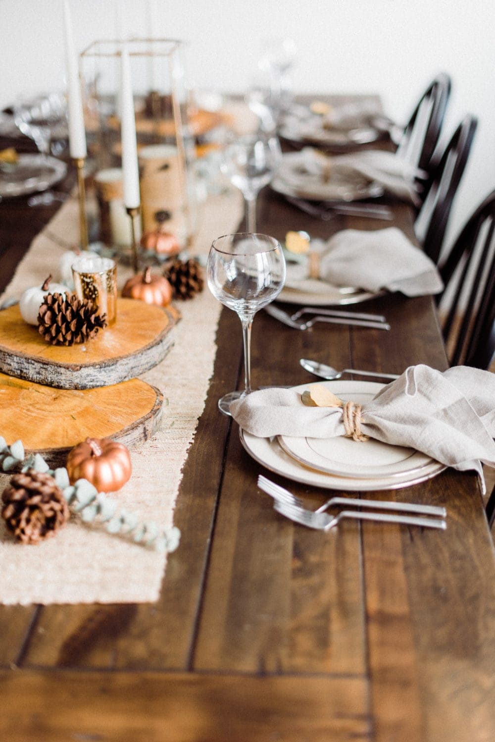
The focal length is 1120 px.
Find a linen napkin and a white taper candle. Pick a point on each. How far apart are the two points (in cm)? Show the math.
Linen napkin: at (370, 264), depth ≈ 167.8 cm
White taper candle: at (129, 135), depth ≈ 158.4 cm
Gap across the image ≈ 39.2 cm
Depth gap = 167.8 − 158.4 = 9.4 cm
Straight-line distance = √(gap across the image² + depth gap²) = √(39.2² + 9.4²) = 40.3 cm
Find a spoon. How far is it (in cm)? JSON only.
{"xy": [338, 374], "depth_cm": 146.7}
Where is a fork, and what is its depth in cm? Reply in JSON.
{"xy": [345, 501], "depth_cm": 121.6}
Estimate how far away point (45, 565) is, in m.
1.16
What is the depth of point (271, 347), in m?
1.55
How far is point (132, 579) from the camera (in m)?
1.15
